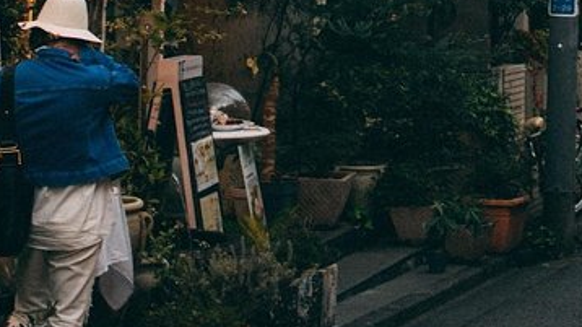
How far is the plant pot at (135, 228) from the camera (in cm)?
899.2
